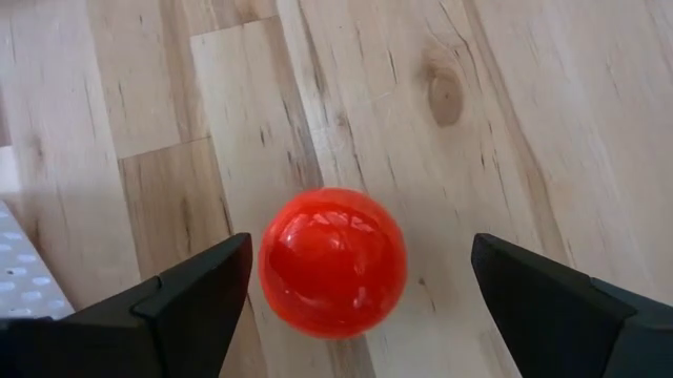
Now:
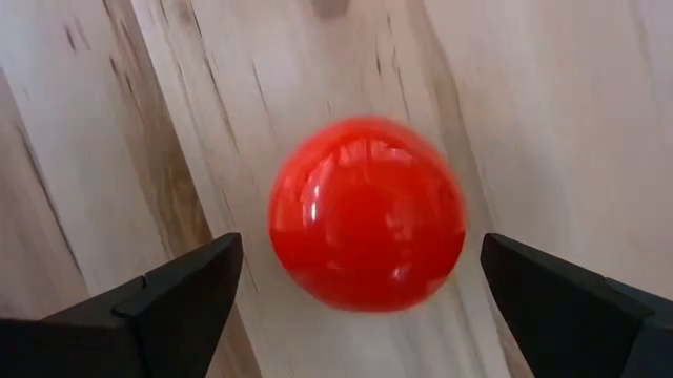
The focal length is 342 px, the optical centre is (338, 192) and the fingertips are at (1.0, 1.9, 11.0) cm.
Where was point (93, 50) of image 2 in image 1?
[276, 146]
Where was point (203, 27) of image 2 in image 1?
[354, 132]
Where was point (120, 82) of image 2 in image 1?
[292, 167]
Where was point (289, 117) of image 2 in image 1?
[414, 196]
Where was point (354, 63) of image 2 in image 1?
[464, 158]
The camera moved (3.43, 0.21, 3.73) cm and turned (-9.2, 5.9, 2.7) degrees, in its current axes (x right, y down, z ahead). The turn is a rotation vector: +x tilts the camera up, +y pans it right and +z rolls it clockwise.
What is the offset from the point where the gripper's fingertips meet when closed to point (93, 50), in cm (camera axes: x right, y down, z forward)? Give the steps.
Match in image 1: (276, 146)
Lens distortion: small
Corrected for the turn = (276, 146) rotated by (9.2, -5.9, -2.7) degrees = (232, 90)
Parallax in x = 232 - 93 = 139 px
Pixels from centre = 232 - 338 = -106 px
Depth = (focal length · move right - pixels from centre · move ahead) / parallax = (342 · 3.43 - (-106) · 3.73) / 139 = (1173.06 - (-395.38)) / 139 = 1568.44 / 139 = 11.3 cm
Right of the camera ≈ -8.3 cm
Down from the camera ≈ -4.7 cm
Offset = (right, down, depth) - fingertips = (-8.3, -4.7, 11.3) - (1.0, 1.9, 11.0) = (-9.3, -6.6, 0.3) cm
Would the fingertips close on that exact spot? no
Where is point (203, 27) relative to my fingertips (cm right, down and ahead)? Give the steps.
Match in image 1: (354, 132)
Lens distortion: small
Corrected for the turn = (354, 132) rotated by (9.2, -5.9, -2.7) degrees = (314, 73)
Parallax in x = 314 - 203 = 111 px
Pixels from centre = 314 - 338 = -24 px
Depth = (focal length · move right - pixels from centre · move ahead) / parallax = (342 · 3.43 - (-24) · 3.73) / 111 = (1173.06 - (-89.52)) / 111 = 1262.58 / 111 = 11.4 cm
Right of the camera = (x - centre x) · depth / focal length = (203 - 338) · 11.4 / 342 = -4.5 cm
Down from the camera = (y - centre y) · depth / focal length = (27 - 192) · 11.4 / 342 = -5.5 cm
Offset = (right, down, depth) - fingertips = (-4.5, -5.5, 11.4) - (1.0, 1.9, 11.0) = (-5.5, -7.4, 0.4) cm
Would the fingertips close on that exact spot? no
